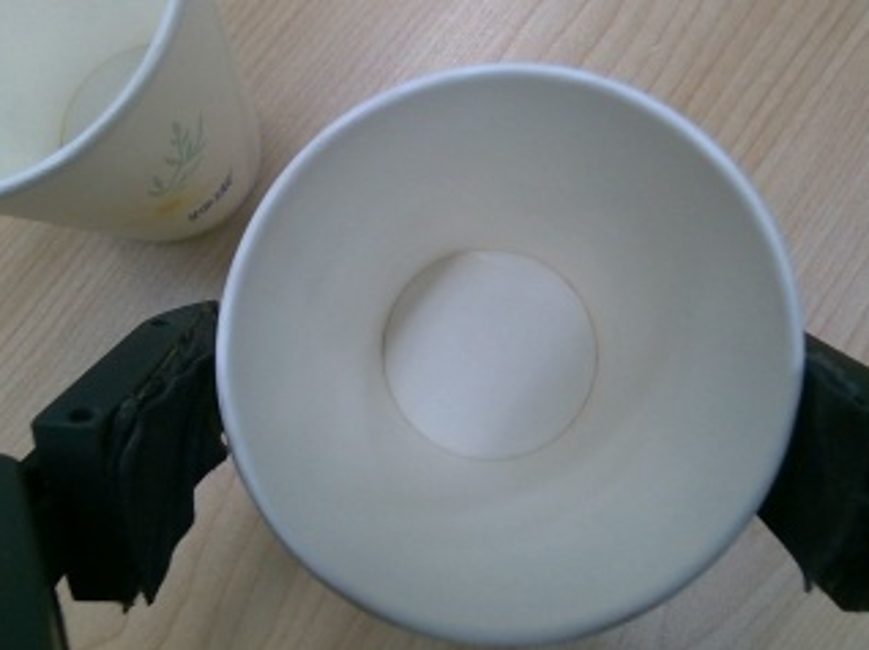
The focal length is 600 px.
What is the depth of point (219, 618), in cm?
15.4
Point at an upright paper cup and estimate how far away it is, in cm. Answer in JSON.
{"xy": [509, 350], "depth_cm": 12.7}
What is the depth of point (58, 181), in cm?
8.4
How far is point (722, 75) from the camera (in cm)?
15.8
